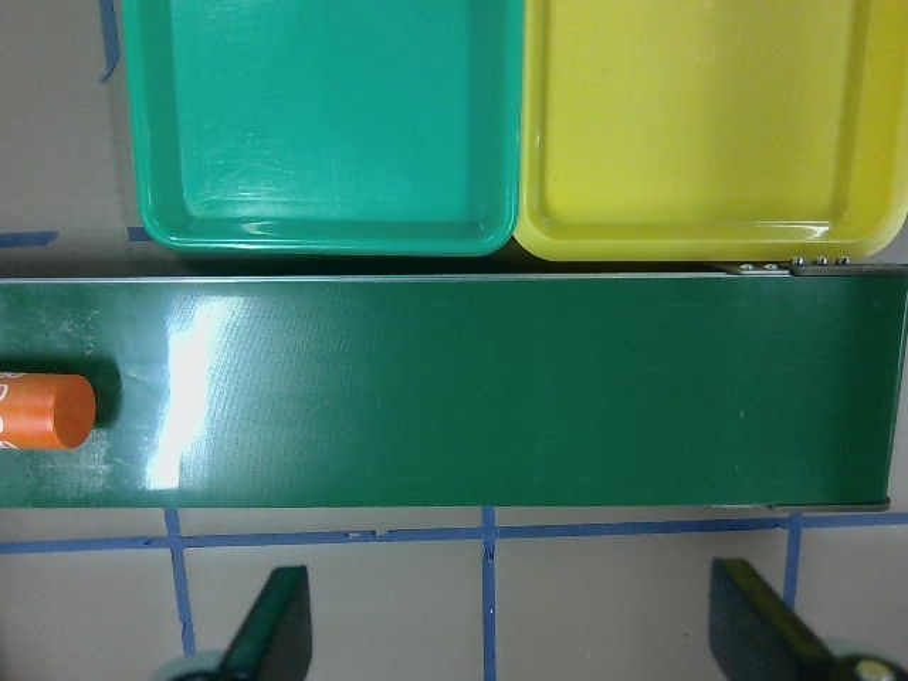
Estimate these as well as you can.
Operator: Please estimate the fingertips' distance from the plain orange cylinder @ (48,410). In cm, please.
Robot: 33.9 cm.
